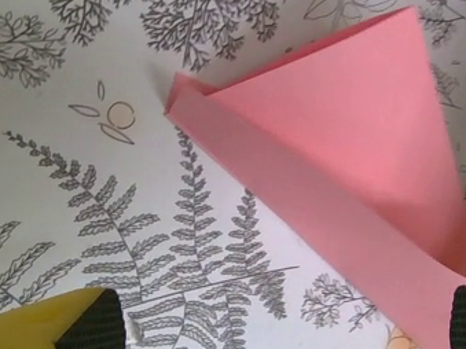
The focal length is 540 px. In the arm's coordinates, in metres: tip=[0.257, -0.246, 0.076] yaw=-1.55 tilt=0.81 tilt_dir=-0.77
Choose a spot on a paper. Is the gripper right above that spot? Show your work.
Paper: pixel (331, 132)
Where the gripper would land: (145, 258)
Offset right in the image ≈ 0.053 m
Offset up in the image ≈ 0.034 m
Image right, in the arm's axes = (cos(yaw), sin(yaw)) = (cos(-1.55), sin(-1.55)) = (0.021, -1.000)
Image up, in the arm's axes = (-sin(yaw), cos(yaw)) = (1.000, 0.021)
Move = offset right × image right + offset up × image up = 0.053 × (0.021, -1.000) + 0.034 × (1.000, 0.021) = (0.035, -0.052) m
Target = tip + move = (0.257, -0.246) + (0.035, -0.052) = (0.292, -0.298) m
Length of the move = √(0.035² + (-0.052)²) = 0.063 m
Lined up (within 0.02 m)? 0.063 ≥ 0.02, so no
